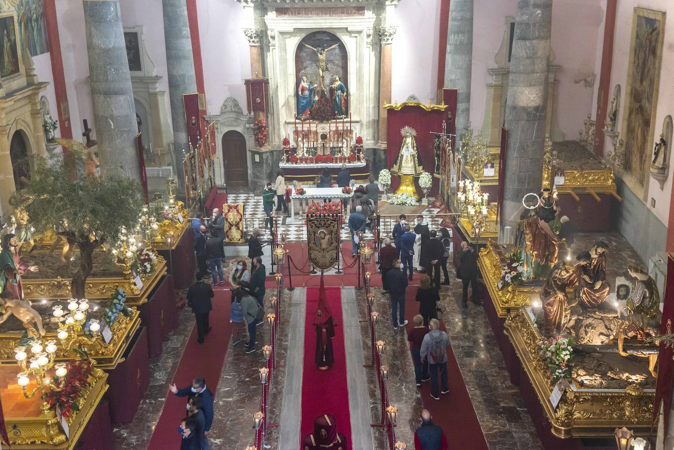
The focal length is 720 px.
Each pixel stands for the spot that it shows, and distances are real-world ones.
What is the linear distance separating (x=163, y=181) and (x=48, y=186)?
12323 mm

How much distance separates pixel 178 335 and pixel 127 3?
1297cm

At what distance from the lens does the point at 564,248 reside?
12227mm

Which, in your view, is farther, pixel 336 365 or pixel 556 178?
pixel 556 178

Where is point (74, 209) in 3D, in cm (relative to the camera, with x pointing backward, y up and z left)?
(-1014, 22, 369)

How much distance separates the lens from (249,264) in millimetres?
15578

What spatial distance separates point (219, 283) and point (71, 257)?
417cm

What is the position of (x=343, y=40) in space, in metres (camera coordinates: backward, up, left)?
(-22.72, 5.82, -0.21)

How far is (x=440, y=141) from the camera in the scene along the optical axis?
2066cm

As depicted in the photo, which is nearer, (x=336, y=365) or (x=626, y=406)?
(x=626, y=406)

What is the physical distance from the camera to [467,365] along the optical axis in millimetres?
11750

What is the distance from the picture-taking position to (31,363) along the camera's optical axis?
340 inches

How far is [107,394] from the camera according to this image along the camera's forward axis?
403 inches

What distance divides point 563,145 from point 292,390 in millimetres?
13590

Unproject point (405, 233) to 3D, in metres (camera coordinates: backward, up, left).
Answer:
(-14.43, -0.18, -1.37)

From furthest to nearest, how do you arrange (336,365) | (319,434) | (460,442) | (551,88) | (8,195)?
(551,88) > (8,195) > (336,365) > (460,442) > (319,434)

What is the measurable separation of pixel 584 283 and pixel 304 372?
451 cm

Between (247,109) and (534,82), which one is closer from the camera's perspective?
(534,82)

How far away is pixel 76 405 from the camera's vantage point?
854 cm

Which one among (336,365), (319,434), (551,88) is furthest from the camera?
(551,88)

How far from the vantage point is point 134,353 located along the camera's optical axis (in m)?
10.7

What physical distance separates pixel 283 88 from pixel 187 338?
12.1 meters

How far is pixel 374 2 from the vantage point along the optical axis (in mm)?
22016
